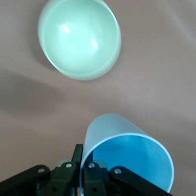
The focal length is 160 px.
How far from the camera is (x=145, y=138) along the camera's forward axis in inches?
6.88

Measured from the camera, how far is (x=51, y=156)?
349 mm

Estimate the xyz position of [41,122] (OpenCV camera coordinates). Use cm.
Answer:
(-11.9, 5.2, 32.8)

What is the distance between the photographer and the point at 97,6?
26.6 cm

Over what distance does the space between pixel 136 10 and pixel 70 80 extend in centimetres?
20.5

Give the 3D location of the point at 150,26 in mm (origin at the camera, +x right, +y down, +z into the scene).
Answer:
(116, -158, 352)

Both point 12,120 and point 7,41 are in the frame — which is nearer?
point 7,41

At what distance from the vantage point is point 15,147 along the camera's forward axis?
322 mm

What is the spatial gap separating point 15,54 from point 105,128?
23.8 centimetres

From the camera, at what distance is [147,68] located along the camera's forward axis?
0.37 meters

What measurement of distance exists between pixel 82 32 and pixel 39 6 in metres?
0.09

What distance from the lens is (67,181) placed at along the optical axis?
93 millimetres

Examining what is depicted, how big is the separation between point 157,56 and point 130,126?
27.2cm

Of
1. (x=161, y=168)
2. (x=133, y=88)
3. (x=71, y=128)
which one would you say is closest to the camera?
(x=161, y=168)

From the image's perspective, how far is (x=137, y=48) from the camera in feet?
1.16

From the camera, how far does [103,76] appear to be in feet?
1.13

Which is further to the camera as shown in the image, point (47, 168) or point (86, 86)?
point (86, 86)
